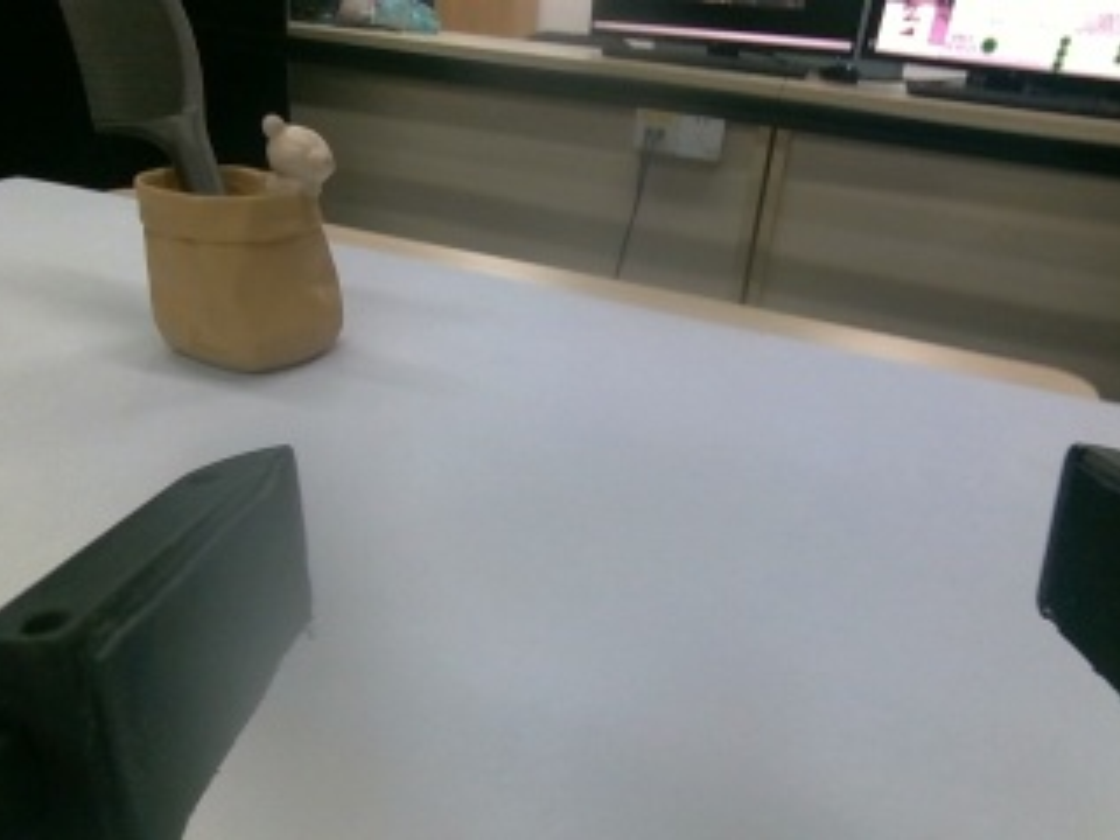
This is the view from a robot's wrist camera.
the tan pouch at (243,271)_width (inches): 3.1
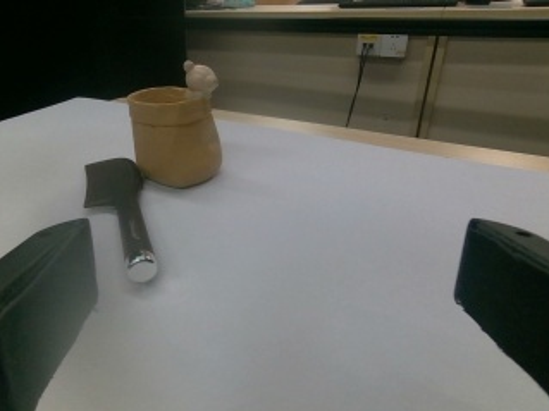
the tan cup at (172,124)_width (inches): 2.9
